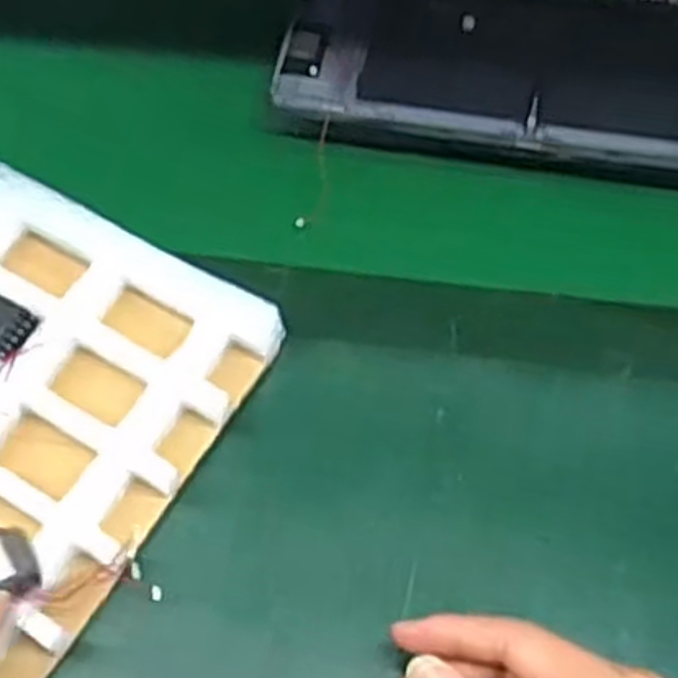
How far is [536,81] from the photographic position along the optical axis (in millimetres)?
486

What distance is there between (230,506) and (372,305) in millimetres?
109

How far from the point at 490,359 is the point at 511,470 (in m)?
0.050

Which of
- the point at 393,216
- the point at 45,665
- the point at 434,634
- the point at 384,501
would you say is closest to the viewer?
the point at 434,634

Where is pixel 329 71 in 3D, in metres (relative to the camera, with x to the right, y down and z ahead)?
(-0.005, -0.133, 0.489)

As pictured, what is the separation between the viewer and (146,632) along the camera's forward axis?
0.370m

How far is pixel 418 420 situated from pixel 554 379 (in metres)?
0.061

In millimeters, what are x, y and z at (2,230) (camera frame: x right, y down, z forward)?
(-149, -48, 432)

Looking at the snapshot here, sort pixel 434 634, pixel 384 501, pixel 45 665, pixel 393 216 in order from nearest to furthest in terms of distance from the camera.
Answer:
pixel 434 634
pixel 45 665
pixel 384 501
pixel 393 216

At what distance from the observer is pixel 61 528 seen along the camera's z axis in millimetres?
370

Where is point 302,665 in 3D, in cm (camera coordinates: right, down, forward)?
(-1.4, 12.0, 36.7)

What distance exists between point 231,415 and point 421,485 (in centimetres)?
8.3

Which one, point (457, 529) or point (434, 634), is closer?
point (434, 634)

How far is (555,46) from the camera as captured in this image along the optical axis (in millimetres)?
500

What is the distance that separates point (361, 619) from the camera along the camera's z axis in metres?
0.373

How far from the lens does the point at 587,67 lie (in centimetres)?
49.0

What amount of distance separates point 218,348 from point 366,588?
0.114 m

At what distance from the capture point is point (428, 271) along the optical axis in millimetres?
486

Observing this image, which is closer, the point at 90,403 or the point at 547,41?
the point at 90,403

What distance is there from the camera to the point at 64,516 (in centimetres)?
37.1

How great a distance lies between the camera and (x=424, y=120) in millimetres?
474

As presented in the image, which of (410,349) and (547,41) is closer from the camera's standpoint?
(410,349)

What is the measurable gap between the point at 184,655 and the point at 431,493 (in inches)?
4.48
